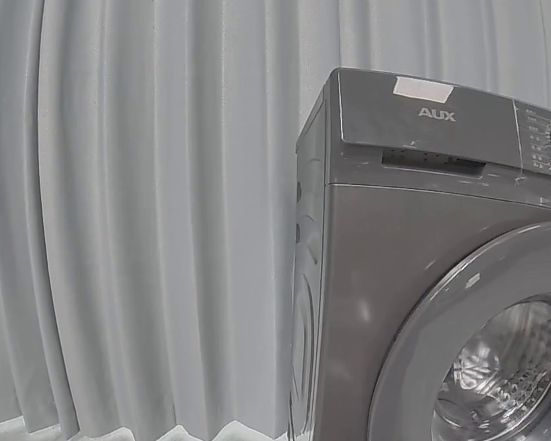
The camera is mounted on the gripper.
more remote of the point at (369,89) and the point at (109,177): The point at (109,177)
depth of the point at (107,296): 0.861m
farther object (the point at (470,233) | the point at (266,189)): The point at (266,189)
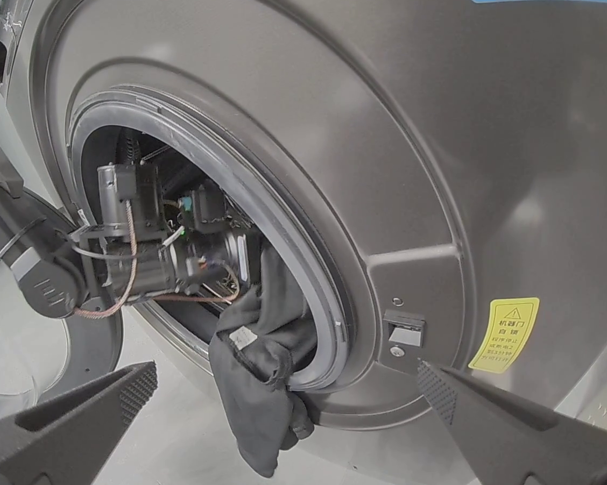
more remote of the point at (500,157) and the point at (139,31): The point at (139,31)
depth of the point at (125,52): 0.112m
farther object (the point at (261,67) | the point at (104,156)): The point at (104,156)
